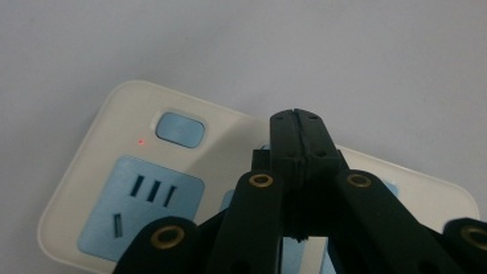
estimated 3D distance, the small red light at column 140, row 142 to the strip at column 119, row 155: 0.9 centimeters
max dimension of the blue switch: 1.9 centimeters
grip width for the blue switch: 1.2 centimeters
